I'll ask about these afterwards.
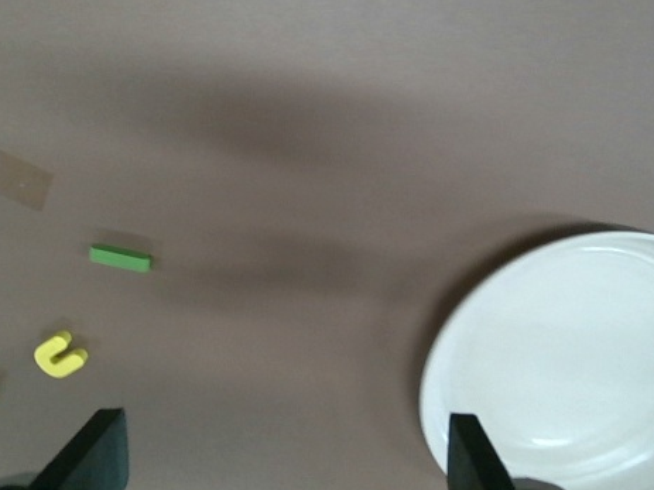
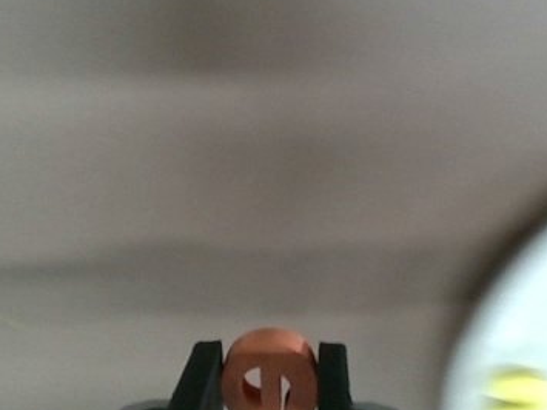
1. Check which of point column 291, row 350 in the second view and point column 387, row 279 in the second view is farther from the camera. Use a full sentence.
From the camera's viewpoint, the farther of point column 291, row 350 in the second view and point column 387, row 279 in the second view is point column 387, row 279 in the second view.
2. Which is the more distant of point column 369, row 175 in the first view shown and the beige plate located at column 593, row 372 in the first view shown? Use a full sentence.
Between point column 369, row 175 in the first view shown and the beige plate located at column 593, row 372 in the first view shown, the object deeper in the scene is the beige plate located at column 593, row 372 in the first view shown.
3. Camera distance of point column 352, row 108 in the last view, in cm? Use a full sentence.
Point column 352, row 108 in the last view has a depth from the camera of 19.8 centimeters.
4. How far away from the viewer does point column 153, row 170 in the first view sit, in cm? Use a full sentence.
The z-distance from the camera to point column 153, row 170 in the first view is 29.0 centimeters.
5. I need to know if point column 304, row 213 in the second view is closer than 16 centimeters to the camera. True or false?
false
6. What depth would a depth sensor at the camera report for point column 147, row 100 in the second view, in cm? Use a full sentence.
Point column 147, row 100 in the second view is at a depth of 19.7 centimeters.
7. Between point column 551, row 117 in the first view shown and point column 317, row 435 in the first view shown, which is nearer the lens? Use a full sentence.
Depth-wise, of point column 317, row 435 in the first view shown and point column 551, row 117 in the first view shown, the nearer is point column 551, row 117 in the first view shown.
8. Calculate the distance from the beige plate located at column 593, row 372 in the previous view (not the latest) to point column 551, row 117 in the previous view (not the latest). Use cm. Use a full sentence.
In the real scene, the beige plate located at column 593, row 372 in the previous view (not the latest) and point column 551, row 117 in the previous view (not the latest) are separated by 16.2 centimeters, point to point.
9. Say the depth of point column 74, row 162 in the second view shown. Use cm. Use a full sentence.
The camera is separated from point column 74, row 162 in the second view shown by 20.6 centimeters.
